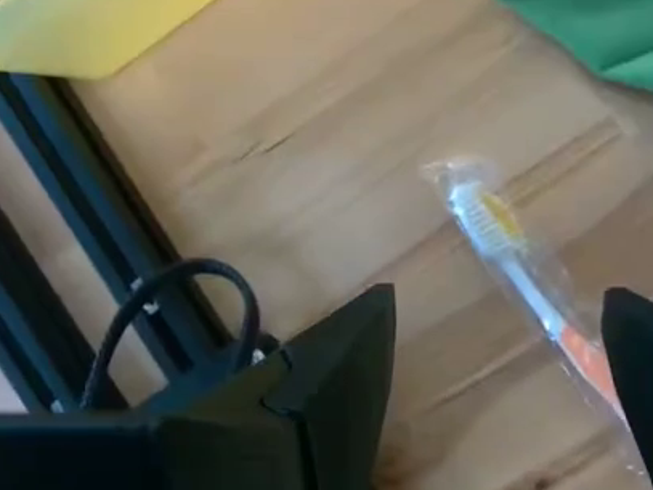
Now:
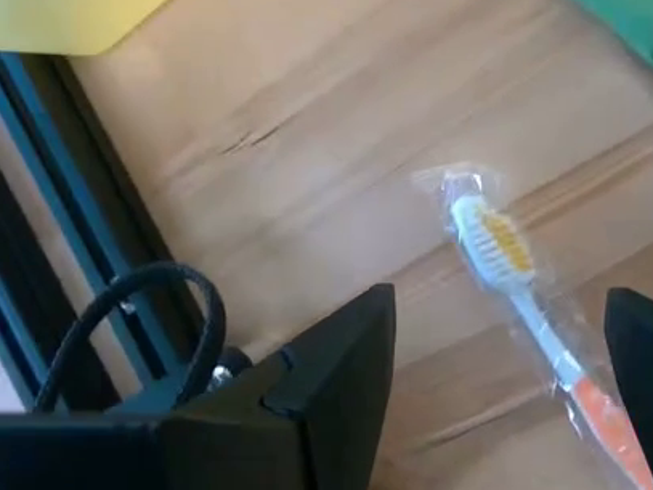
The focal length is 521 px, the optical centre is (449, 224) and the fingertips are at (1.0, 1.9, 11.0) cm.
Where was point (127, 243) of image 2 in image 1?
[145, 247]
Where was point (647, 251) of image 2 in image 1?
[608, 218]
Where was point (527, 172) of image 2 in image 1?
[512, 161]
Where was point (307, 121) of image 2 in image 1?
[313, 130]
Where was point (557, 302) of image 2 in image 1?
[543, 264]
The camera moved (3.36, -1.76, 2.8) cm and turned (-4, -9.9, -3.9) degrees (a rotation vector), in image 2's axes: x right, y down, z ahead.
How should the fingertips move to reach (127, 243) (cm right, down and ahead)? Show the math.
Match in image 1: (145, 247)
Lens distortion: small
With the camera's turn undone = (145, 247) rotated by (4, 9.9, 3.9) degrees = (256, 194)
Disparity in x = 256 − 127 = 129 px
Pixels from centre = 256 − 449 = -193 px
Depth = (focal length × move right − pixels from centre × move ahead) / disparity = (521 × 3.36 − (-193) × 2.8) / 129 = (1750.56 − (-540.4)) / 129 = 2290.96 / 129 = 17.8 cm
Right of the camera = (x − centre x) × depth / focal length = (127 − 449) × 17.8 / 521 = -11.0 cm
Down from the camera = (y − centre y) × depth / focal length = (243 − 224) × 17.8 / 521 = 0.6 cm
Offset = (right, down, depth) − fingertips = (-11.0, 0.6, 17.8) − (1.0, 1.9, 11.0) = (-12.0, -1.3, 6.8) cm
Between the fingers? no
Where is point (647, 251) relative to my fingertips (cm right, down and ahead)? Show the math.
Match in image 1: (608, 218)
Lens distortion: small
With the camera's turn undone = (608, 218) rotated by (4, 9.9, 3.9) degrees = (715, 195)
Disparity in x = 715 − 647 = 68 px
Pixels from centre = 715 − 449 = 266 px
Depth = (focal length × move right − pixels from centre × move ahead) / disparity = (521 × 3.36 − 266 × 2.8) / 68 = (1750.56 − 744.8) / 68 = 1005.76 / 68 = 14.8 cm
Right of the camera = (x − centre x) × depth / focal length = (647 − 449) × 14.8 / 521 = 5.6 cm
Down from the camera = (y − centre y) × depth / focal length = (251 − 224) × 14.8 / 521 = 0.8 cm
Offset = (right, down, depth) − fingertips = (5.6, 0.8, 14.8) − (1.0, 1.9, 11.0) = (4.6, -1.1, 3.8) cm
Between the fingers? no
